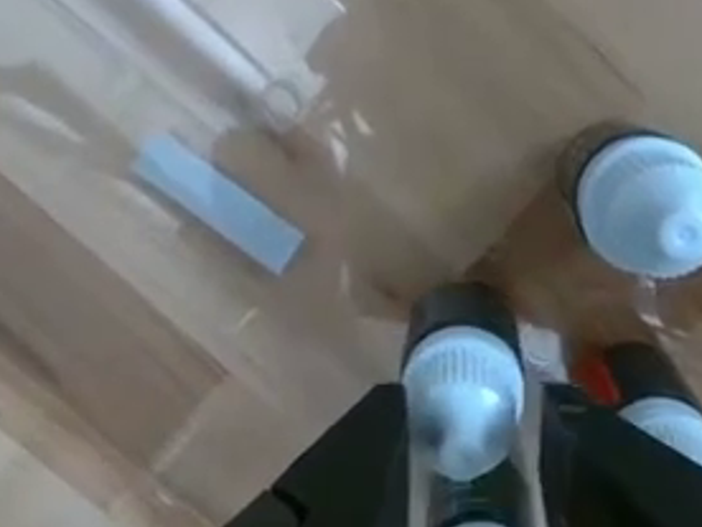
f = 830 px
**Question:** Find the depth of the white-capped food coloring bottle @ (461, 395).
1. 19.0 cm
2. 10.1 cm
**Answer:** 2

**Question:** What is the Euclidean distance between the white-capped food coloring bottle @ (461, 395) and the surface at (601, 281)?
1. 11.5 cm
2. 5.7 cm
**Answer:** 2

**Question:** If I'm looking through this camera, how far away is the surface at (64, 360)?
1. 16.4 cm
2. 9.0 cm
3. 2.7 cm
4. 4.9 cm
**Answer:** 1

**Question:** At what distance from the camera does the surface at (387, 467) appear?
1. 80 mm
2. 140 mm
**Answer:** 1

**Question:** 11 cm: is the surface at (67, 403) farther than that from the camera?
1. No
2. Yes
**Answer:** 2

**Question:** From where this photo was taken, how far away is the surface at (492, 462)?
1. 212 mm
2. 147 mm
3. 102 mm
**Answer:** 3

